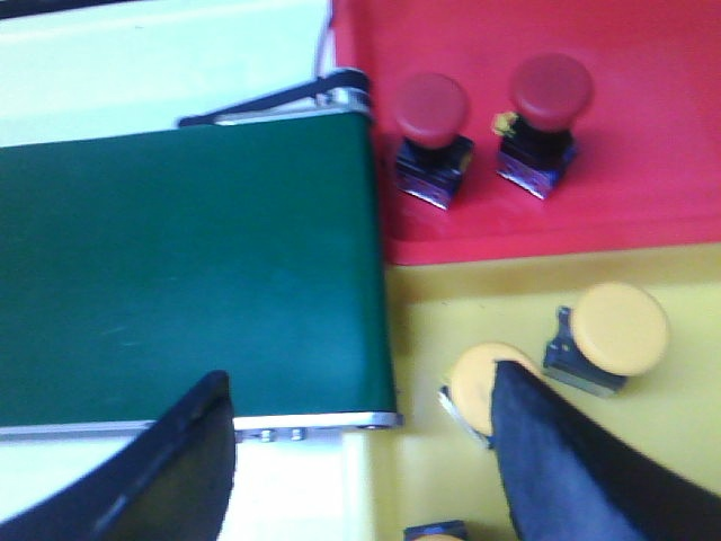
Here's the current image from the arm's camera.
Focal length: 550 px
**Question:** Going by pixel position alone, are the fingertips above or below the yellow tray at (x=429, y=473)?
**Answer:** Above.

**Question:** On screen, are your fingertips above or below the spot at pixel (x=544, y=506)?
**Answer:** Above.

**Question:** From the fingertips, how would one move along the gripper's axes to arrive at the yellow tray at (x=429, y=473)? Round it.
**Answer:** Right: 0.03m, then down: 0.14m, then forward: 0.13m.

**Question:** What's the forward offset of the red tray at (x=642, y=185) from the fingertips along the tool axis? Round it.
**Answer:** 0.23m.

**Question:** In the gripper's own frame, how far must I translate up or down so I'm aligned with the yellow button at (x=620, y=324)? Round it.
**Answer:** Down: 0.04m.

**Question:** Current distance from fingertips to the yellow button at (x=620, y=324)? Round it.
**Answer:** 0.16m.

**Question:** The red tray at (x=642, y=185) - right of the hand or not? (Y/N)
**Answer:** Y.

